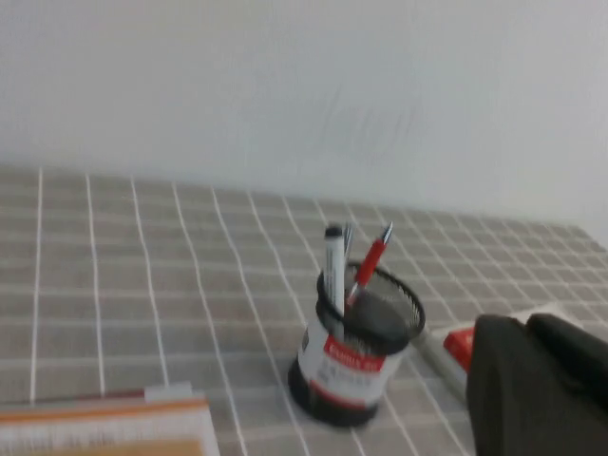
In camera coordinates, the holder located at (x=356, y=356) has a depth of 45 cm.
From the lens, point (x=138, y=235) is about 64 cm away.
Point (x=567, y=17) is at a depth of 79 cm.
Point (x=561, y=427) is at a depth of 8 cm.
